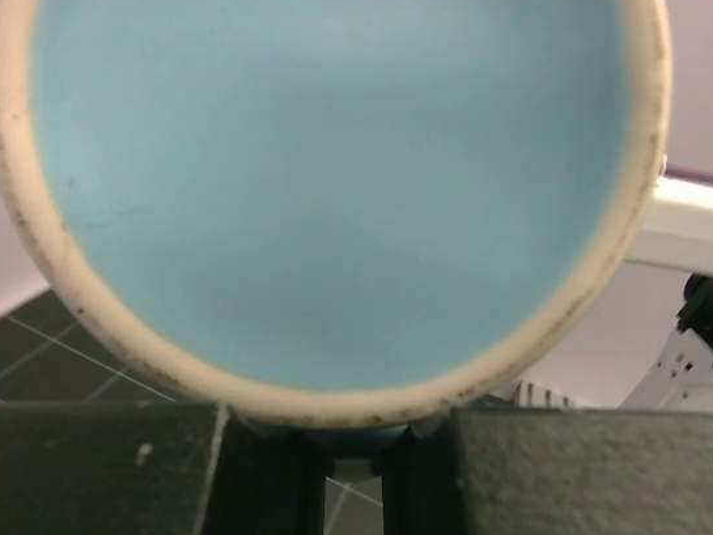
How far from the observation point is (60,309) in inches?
29.19

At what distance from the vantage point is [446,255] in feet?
0.224

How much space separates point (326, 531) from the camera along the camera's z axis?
0.216 ft

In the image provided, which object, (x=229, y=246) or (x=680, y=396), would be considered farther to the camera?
(x=680, y=396)

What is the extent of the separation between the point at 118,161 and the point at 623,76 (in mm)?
70

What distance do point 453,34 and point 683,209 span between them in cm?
29.0

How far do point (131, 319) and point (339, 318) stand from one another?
0.026 meters

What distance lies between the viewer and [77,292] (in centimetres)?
6.4

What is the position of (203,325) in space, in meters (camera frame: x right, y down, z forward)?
(-0.019, 0.007, 0.066)

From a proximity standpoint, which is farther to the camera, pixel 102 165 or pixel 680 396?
pixel 680 396

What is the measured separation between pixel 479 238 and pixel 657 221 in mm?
285

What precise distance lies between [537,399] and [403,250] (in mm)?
831

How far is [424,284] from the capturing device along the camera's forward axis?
68 mm

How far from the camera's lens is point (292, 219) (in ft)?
0.223

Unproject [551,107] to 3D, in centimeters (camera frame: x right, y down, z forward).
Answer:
(2.8, -2.3, 7.2)

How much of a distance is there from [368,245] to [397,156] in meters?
0.013

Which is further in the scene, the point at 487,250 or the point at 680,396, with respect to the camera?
the point at 680,396

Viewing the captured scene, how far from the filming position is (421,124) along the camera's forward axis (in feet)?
0.232

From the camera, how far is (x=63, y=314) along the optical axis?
2.412 ft

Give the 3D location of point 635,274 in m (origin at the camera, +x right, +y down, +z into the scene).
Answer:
(0.389, 0.009, 0.706)

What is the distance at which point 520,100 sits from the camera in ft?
0.236
